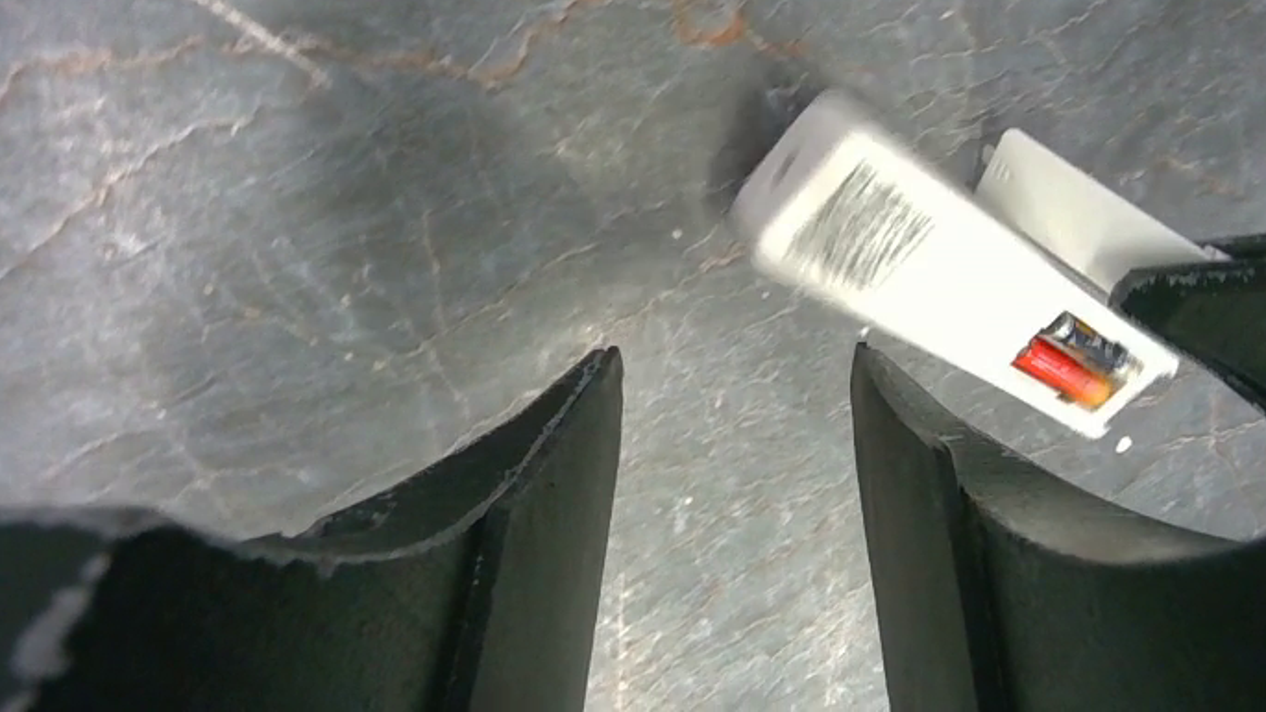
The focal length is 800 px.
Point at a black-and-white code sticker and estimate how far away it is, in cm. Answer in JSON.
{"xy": [858, 239], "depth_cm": 17.4}
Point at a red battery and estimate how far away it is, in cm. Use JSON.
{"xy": [1043, 359], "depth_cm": 20.6}
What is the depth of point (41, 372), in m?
0.132
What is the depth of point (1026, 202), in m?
0.197
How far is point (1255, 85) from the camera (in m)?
0.264
